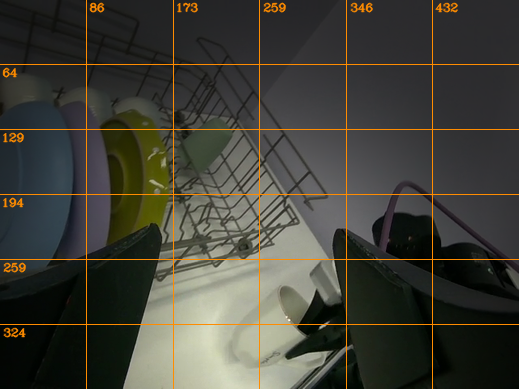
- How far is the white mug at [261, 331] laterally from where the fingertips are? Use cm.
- right by 1.0 cm
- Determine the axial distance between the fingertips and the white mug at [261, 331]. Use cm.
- 5.6 cm
